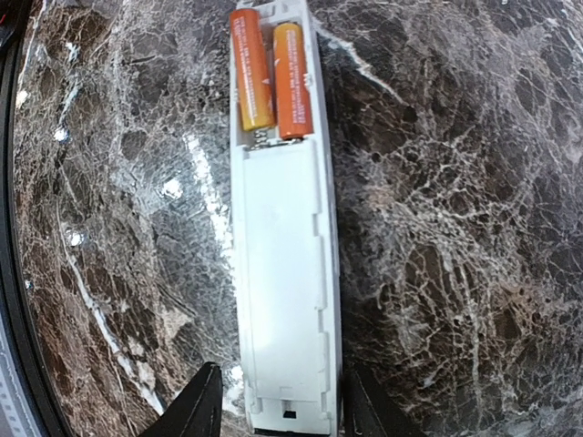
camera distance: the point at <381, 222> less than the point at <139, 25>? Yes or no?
yes
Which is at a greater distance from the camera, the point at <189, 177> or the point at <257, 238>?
The point at <189, 177> is deeper.
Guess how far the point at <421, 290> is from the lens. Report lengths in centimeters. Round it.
The point at <421, 290> sits about 10 centimetres away.
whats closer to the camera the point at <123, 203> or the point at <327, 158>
The point at <327, 158> is closest.
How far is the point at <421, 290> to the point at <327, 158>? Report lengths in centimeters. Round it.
5 centimetres or so.
